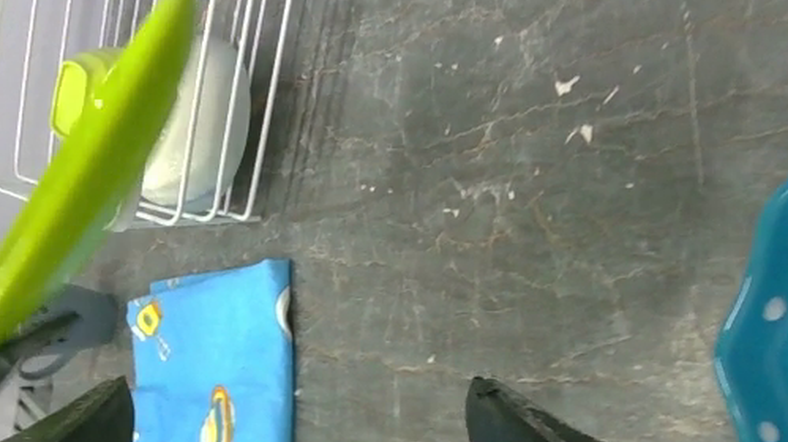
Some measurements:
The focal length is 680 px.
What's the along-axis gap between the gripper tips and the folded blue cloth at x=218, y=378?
Roughly 18.0cm.
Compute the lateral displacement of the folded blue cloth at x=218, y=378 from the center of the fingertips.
5.8cm to the left.
